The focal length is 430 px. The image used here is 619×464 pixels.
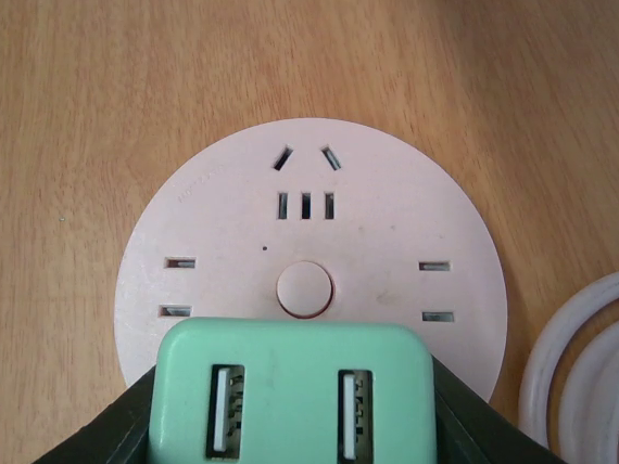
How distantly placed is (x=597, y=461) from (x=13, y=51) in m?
0.25

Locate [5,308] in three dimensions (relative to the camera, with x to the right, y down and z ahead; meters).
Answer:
(-0.102, 0.026, 0.140)

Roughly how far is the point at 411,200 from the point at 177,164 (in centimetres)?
8.5

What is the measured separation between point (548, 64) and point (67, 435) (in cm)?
20.7

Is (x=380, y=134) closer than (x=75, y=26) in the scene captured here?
Yes

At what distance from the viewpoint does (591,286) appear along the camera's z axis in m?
0.13

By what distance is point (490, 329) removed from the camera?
11.2 centimetres

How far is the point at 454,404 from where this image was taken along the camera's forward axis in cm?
6.6

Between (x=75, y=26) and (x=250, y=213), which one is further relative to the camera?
(x=75, y=26)

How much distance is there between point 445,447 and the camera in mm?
67

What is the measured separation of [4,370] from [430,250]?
0.14m

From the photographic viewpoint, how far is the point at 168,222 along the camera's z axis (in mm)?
117

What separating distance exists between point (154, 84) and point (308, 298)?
11.2 centimetres

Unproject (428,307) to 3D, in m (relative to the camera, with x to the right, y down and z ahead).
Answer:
(0.030, 0.019, 0.111)

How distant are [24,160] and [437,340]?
15.8cm

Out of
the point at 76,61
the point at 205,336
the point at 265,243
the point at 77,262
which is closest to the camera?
the point at 205,336

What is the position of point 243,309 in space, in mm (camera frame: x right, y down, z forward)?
(-16, 19, 107)

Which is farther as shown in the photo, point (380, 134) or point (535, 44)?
point (535, 44)

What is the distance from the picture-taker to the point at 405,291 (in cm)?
11.1

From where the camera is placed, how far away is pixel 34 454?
0.13 meters

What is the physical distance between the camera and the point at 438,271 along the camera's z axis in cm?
11.3

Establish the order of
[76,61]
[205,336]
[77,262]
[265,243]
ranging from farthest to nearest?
[76,61]
[77,262]
[265,243]
[205,336]

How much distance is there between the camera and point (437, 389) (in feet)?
0.23
